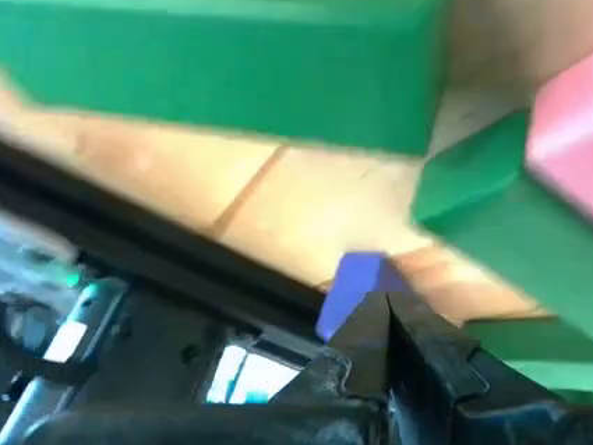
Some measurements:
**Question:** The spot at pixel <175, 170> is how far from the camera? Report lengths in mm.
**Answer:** 119

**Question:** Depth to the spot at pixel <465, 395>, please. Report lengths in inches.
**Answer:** 2.3

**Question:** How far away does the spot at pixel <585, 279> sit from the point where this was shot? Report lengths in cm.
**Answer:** 7.3

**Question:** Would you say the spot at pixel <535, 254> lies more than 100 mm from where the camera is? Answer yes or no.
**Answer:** no

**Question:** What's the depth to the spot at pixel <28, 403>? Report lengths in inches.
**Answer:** 5.9

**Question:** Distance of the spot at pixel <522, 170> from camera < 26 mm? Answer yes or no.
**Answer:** no

